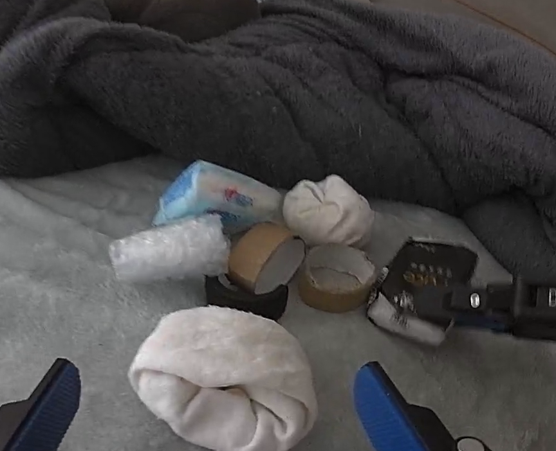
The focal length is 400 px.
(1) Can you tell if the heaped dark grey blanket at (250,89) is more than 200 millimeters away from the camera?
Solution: Yep.
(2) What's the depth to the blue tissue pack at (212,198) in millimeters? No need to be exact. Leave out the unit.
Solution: 211
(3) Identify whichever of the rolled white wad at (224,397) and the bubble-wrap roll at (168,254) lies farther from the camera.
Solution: bubble-wrap roll
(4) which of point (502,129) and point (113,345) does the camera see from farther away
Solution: point (502,129)
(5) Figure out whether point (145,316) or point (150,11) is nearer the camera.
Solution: point (145,316)
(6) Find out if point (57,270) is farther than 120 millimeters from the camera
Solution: Yep.
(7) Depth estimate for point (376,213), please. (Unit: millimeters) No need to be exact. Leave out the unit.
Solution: 368
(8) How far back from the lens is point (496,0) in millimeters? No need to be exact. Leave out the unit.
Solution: 1375
